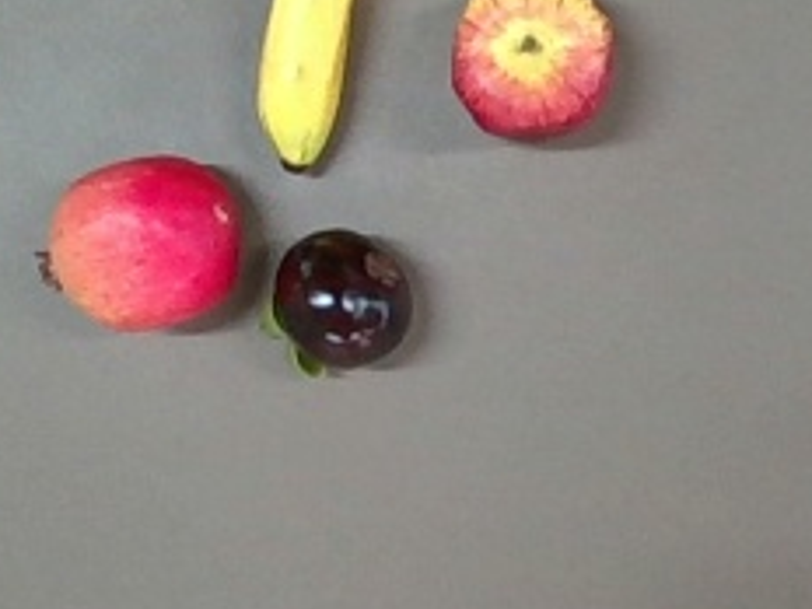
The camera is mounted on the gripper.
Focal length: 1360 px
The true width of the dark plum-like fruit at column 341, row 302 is 0.057 meters.
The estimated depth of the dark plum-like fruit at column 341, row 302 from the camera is 0.575 meters.
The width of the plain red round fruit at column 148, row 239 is 0.077 meters.
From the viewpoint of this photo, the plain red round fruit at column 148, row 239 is 0.562 meters away.
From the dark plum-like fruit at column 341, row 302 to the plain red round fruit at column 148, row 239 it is 0.083 meters.
